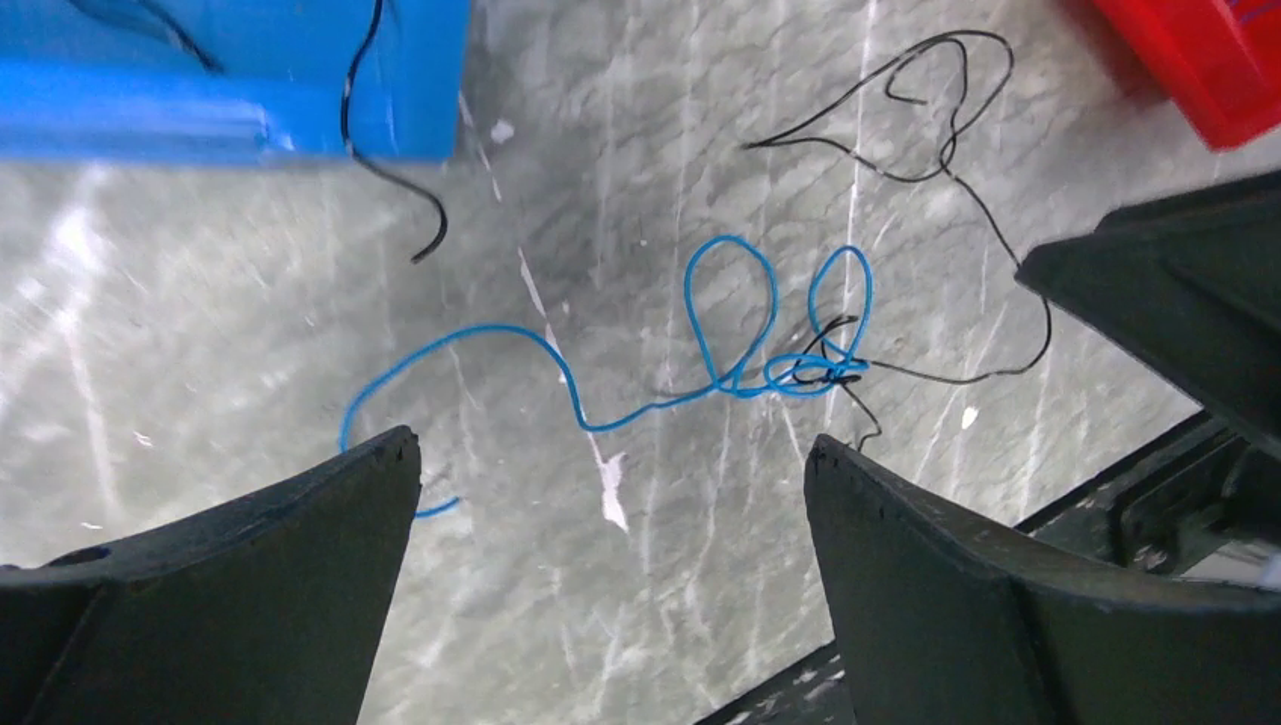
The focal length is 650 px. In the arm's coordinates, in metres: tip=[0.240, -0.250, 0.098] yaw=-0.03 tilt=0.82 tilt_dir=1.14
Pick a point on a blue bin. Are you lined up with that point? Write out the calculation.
Blue bin: pixel (109, 97)
Going straight down, the gripper lands at: (526, 380)
Error right in the image: about -0.096 m
Error up in the image: about 0.072 m
Image right, in the arm's axes = (cos(yaw), sin(yaw)) = (cos(-0.03), sin(-0.03)) = (1.000, -0.030)
Image up, in the arm's axes = (-sin(yaw), cos(yaw)) = (0.030, 1.000)
Move = error right * image right + error up * image up = -0.096 * (1.000, -0.030) + 0.072 * (0.030, 1.000) = (-0.094, 0.075) m
Goal = tip + move = (0.240, -0.250) + (-0.094, 0.075) = (0.146, -0.175) m
Distance to move = sqrt((-0.094)^2 + 0.075^2) = 0.120 m
Lined up (within 0.02 m)? 0.120 >= 0.02, so no
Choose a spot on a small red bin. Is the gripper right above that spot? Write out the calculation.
Small red bin: pixel (1207, 41)
Going straight down, the gripper lands at: (526, 380)
Error right in the image: about 0.265 m
Error up in the image: about 0.132 m
Image right, in the arm's axes = (cos(yaw), sin(yaw)) = (cos(-0.03), sin(-0.03)) = (1.000, -0.030)
Image up, in the arm's axes = (-sin(yaw), cos(yaw)) = (0.030, 1.000)
Move = error right * image right + error up * image up = 0.265 * (1.000, -0.030) + 0.132 * (0.030, 1.000) = (0.269, 0.124) m
Goal = tip + move = (0.240, -0.250) + (0.269, 0.124) = (0.509, -0.126) m
Distance to move = sqrt(0.269^2 + 0.124^2) = 0.296 m
Lined up (within 0.02 m)? 0.296 >= 0.02, so no
